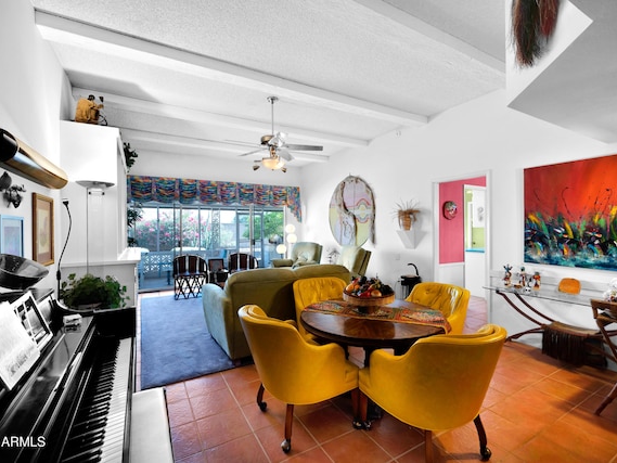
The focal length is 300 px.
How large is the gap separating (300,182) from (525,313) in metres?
6.30

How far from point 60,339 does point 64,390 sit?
497 mm

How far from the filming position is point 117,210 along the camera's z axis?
3.54 metres

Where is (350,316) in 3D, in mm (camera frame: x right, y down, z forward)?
(326, 646, 2316)

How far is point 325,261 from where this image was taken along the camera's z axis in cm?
732

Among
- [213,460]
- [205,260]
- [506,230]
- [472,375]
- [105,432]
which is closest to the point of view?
[105,432]

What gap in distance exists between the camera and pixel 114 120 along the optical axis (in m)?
4.86

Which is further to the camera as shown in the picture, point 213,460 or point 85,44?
point 85,44

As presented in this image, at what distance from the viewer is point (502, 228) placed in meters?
3.77

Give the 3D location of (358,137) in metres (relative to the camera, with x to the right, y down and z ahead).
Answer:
(0.99, -1.87, 5.99)

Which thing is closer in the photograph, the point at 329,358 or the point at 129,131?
the point at 329,358

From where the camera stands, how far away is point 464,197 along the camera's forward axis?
5.55 meters

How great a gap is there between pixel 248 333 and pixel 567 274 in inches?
133

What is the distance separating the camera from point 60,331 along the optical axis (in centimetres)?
152

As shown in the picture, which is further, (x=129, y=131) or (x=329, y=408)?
(x=129, y=131)

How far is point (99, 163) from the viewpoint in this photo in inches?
124

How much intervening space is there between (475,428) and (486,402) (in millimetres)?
402

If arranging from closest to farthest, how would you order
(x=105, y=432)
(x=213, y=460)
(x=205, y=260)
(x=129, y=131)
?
(x=105, y=432) < (x=213, y=460) < (x=129, y=131) < (x=205, y=260)

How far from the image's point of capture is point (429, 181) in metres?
4.73

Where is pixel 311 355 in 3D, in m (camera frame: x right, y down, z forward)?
(0.02, 0.74, 1.83)

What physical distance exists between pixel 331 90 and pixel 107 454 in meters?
3.93

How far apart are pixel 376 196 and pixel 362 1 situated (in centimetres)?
397

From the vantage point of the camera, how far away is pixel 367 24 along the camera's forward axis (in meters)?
2.42
